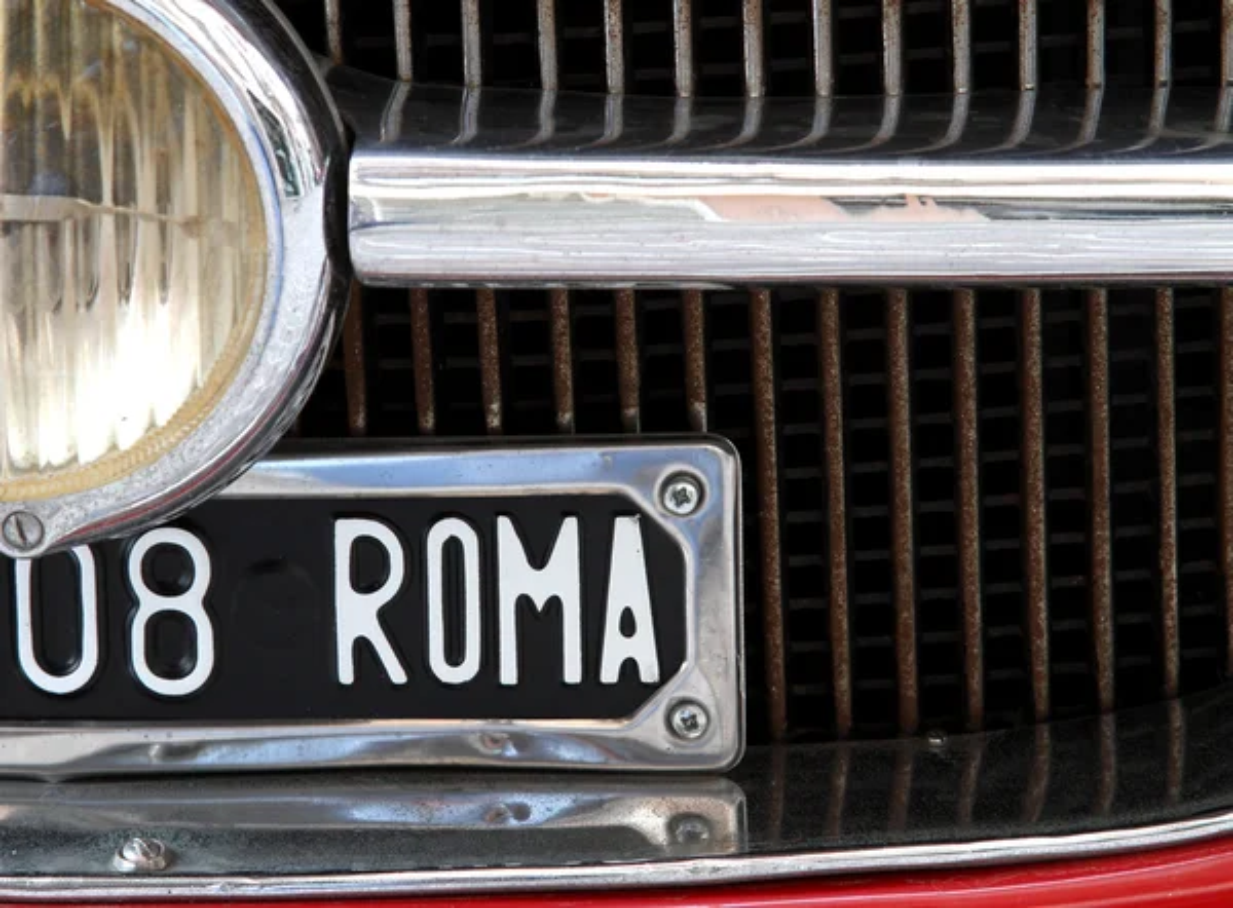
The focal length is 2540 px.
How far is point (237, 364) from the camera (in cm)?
49.8
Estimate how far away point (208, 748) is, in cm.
54.8
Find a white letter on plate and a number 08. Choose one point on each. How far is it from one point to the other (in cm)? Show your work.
White letter on plate: pixel (364, 602), depth ≈ 53.7 cm
Number 08: pixel (171, 607), depth ≈ 54.0 cm
Difference in the image plane ≈ 4.1 cm
Depth difference = 54.0 - 53.7 = 0.3 cm
Straight-line distance = √(difference in the image plane² + depth difference²) = √(4.1² + 0.3²) = 4.1 cm
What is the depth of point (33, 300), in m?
0.500
